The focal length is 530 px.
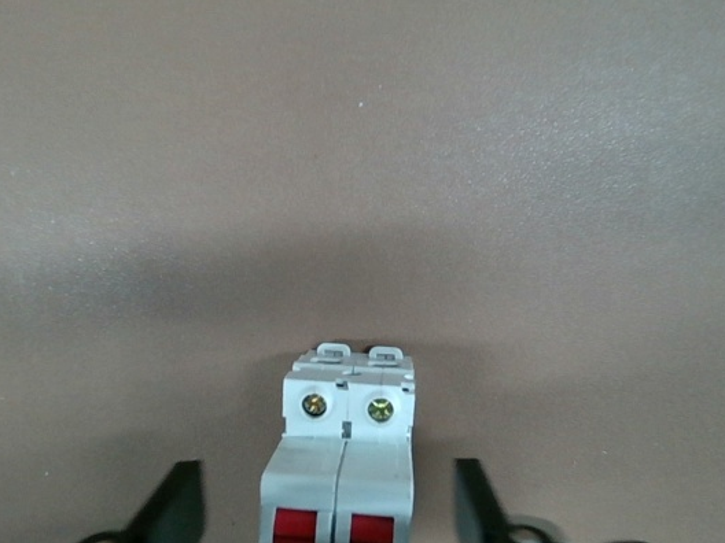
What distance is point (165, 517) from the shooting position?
0.124 meters

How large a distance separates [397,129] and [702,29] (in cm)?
9.9

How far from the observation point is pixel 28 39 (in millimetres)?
180

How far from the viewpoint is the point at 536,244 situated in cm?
17.5

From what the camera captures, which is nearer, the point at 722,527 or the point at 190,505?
the point at 190,505

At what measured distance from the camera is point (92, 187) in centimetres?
18.4

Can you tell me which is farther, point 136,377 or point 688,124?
point 136,377

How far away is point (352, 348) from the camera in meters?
0.183

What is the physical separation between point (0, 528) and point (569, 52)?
0.267m

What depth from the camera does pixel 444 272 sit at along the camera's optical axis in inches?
7.02

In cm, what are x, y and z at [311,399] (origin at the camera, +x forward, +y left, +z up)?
(14.6, 1.4, -3.6)

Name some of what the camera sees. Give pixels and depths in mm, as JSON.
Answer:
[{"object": "circuit breaker", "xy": [339, 483], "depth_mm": 128}]

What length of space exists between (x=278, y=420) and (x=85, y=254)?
9.0 centimetres

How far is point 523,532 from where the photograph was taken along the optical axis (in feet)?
0.355

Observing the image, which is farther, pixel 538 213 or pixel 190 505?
pixel 538 213

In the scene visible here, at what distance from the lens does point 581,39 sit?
0.168 meters

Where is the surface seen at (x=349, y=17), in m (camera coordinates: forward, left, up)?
(0.172, 0.004, 0.082)

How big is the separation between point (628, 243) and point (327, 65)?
114 millimetres
